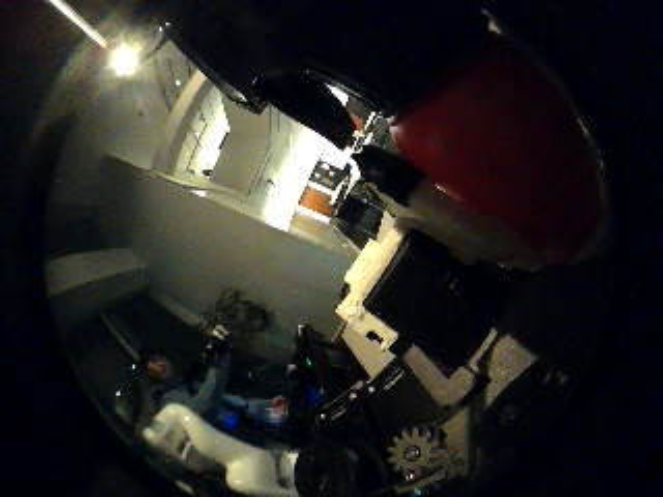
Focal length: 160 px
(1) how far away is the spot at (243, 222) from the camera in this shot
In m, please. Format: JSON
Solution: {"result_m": 1.63}
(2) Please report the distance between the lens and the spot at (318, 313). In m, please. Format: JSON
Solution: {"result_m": 2.01}
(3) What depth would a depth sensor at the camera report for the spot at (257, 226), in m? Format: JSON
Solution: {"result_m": 1.67}
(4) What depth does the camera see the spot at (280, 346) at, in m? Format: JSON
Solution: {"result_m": 2.00}
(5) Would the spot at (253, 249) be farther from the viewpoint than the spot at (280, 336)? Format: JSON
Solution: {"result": false}
